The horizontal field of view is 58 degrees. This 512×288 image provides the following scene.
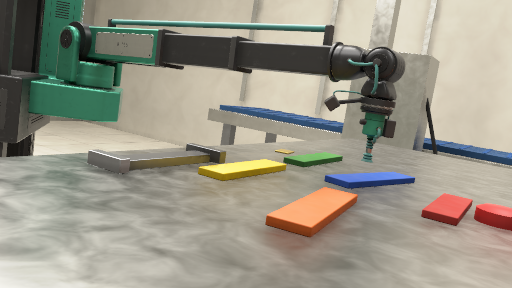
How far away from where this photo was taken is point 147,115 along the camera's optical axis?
7105 mm

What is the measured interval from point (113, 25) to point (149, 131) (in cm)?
585.4

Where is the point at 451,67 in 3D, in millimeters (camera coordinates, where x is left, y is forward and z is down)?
(-2062, 4905, -807)

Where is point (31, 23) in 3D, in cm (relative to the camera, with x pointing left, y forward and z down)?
(72.4, 150.0, -38.8)

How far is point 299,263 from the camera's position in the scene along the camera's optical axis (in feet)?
1.535

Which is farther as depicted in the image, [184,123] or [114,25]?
[184,123]

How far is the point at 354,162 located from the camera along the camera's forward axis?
4.297 feet

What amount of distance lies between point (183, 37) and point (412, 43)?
14.598 feet

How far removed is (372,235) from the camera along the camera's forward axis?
60.8 centimetres

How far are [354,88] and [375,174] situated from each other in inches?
77.10

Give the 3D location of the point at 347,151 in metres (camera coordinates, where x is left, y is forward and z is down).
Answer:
(-0.308, 1.565, 0.025)

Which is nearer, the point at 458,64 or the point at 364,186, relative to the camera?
the point at 364,186

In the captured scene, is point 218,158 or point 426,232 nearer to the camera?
point 426,232

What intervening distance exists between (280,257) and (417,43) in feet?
16.602

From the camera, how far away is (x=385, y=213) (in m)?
0.744

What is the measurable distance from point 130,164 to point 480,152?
9.099 ft

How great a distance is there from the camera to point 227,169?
83.5 cm

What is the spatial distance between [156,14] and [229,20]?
4.369 feet

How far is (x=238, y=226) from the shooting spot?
0.558 meters

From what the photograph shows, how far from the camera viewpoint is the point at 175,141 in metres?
6.839

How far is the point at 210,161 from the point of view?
3.128 feet

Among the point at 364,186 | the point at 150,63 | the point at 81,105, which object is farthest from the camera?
the point at 81,105

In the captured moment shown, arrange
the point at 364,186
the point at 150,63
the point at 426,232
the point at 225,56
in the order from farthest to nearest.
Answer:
the point at 150,63 → the point at 225,56 → the point at 364,186 → the point at 426,232
